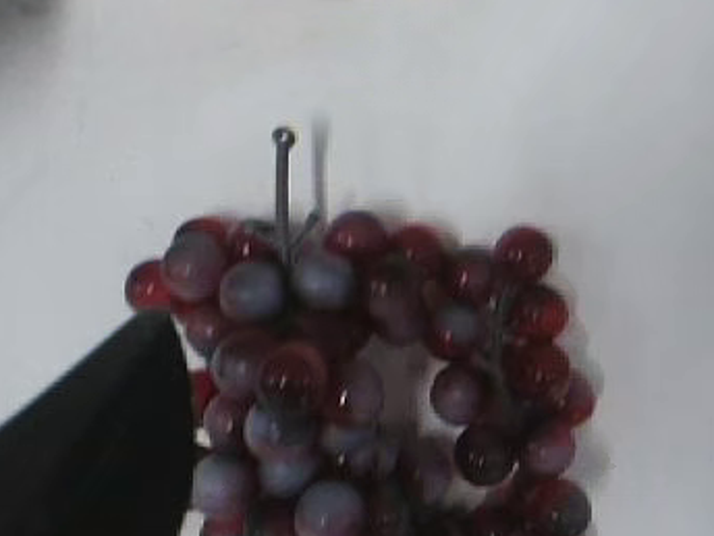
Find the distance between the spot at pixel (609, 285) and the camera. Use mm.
Maybe 310 mm.

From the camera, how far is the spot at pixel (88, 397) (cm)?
The spot at pixel (88, 397) sits about 9.9 cm away.

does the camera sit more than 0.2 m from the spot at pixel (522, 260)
Yep.

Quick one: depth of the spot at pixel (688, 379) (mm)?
Close to 315 mm.

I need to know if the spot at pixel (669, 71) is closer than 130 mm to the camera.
Nope.

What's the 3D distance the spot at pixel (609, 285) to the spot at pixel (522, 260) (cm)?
roughly 3.4 cm

